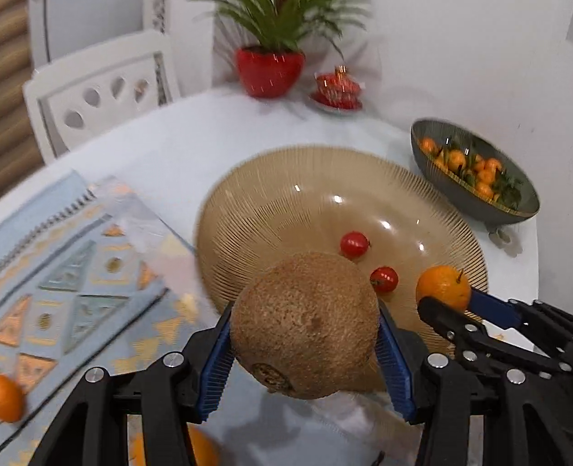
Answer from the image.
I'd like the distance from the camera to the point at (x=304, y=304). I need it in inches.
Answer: Approx. 3.2 in
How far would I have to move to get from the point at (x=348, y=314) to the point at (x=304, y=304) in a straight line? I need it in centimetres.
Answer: Approx. 1.4 cm
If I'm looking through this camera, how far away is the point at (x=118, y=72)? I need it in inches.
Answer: Approx. 18.6 in
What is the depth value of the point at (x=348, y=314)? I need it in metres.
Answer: Approx. 0.082 m
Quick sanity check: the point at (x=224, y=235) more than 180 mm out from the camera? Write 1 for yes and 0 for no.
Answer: 1
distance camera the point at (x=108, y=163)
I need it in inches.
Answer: Approx. 15.0 in
